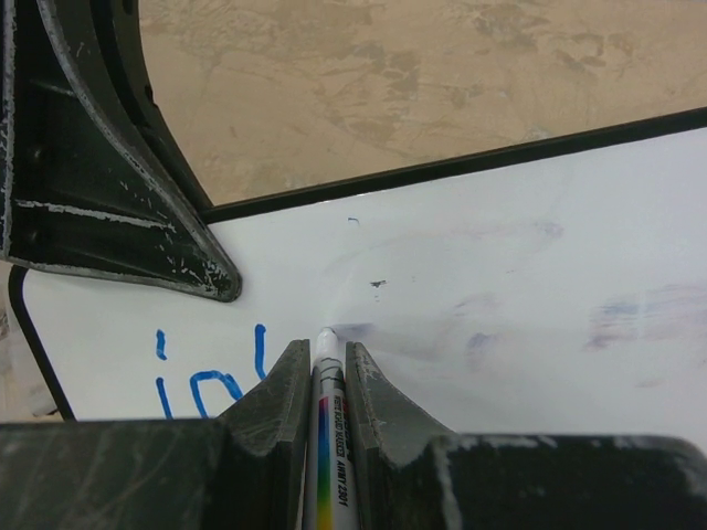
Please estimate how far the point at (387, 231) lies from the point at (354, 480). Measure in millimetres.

97 millimetres

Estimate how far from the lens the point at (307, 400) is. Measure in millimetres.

107 millimetres

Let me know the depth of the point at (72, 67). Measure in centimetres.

13.7 centimetres

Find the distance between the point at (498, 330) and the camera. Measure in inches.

7.0 inches

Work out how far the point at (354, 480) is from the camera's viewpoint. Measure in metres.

0.091 metres

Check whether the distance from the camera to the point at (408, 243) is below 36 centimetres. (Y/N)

Y

